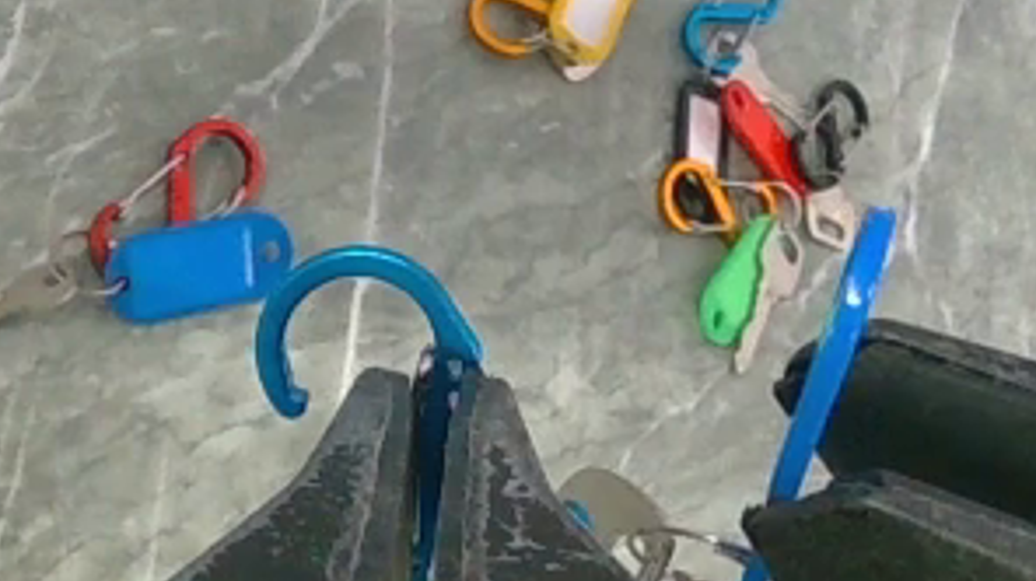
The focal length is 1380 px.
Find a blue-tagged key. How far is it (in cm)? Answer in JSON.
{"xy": [173, 271], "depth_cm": 31.8}
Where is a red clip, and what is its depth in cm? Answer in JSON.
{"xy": [750, 120], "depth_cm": 44.3}
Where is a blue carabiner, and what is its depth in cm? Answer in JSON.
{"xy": [719, 26], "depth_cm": 45.1}
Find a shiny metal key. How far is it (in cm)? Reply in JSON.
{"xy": [778, 260], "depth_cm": 44.3}
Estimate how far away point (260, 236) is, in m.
0.33
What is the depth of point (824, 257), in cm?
46.1
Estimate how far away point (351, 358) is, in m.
0.35
